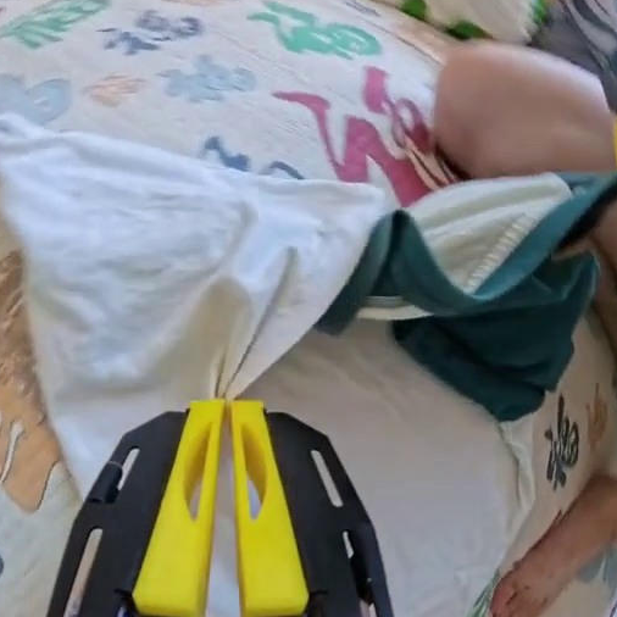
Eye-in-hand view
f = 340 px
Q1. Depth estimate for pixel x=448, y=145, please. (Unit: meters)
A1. 0.358

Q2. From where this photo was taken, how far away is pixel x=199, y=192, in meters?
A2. 0.263

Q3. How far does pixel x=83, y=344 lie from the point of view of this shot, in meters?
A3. 0.201

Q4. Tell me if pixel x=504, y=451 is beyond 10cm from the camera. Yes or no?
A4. yes

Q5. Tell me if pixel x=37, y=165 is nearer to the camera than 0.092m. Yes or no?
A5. no

